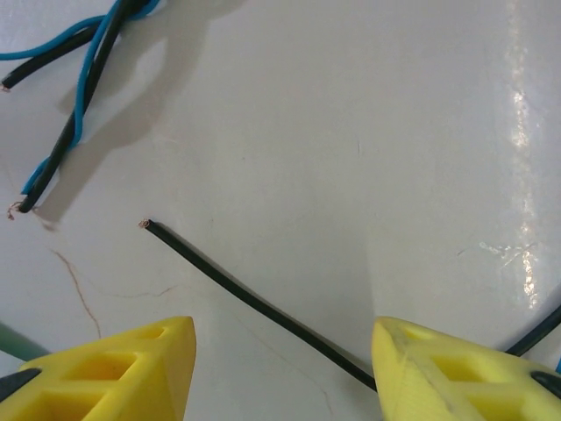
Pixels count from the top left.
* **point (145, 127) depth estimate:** 10.5 centimeters
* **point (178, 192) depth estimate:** 10.8 centimeters
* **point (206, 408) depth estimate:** 12.2 centimeters
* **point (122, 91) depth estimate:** 10.4 centimeters
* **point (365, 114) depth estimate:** 9.9 centimeters
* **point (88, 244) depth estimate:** 11.4 centimeters
